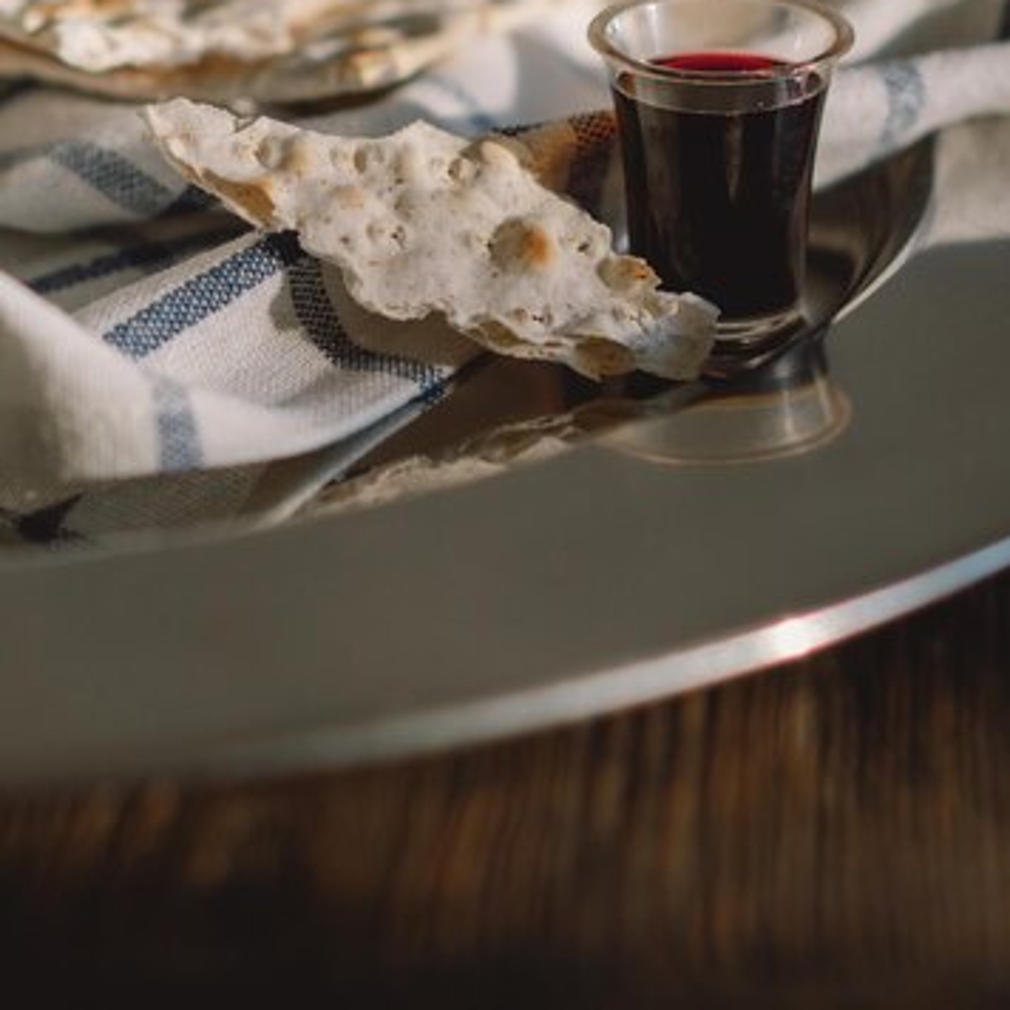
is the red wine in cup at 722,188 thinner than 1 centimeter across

No.

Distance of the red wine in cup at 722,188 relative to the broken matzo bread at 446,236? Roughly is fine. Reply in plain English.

It's about 3 centimeters.

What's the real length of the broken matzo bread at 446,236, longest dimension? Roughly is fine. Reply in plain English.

Around 7 centimeters long.

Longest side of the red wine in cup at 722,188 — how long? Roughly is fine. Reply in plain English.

Looks like 3 centimeters.

